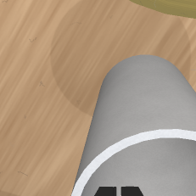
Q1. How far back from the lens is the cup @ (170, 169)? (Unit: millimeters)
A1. 250

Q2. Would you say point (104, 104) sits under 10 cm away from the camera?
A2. No.

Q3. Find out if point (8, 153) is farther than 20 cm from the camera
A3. Yes.

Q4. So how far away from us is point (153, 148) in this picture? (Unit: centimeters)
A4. 26.9

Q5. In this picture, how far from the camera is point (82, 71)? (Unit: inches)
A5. 10.7

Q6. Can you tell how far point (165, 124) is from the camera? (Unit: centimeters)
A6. 17.2

